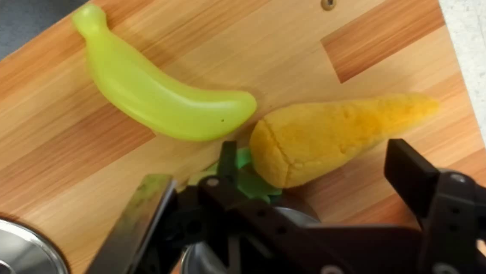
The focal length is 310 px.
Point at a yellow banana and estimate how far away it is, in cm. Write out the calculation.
Position in the image: (167, 97)
Endpoints: (85, 45), (234, 130)
Apparent size = sqrt((234 - 85)^2 + (130 - 45)^2) = 172 px
Actual size: about 8.4 cm
Distance = focal length * actual size / apparent size = 310 * 8.4 / 172 = 15.1 cm
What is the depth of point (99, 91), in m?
0.18
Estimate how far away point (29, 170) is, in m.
0.19
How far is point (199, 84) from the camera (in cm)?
18.0
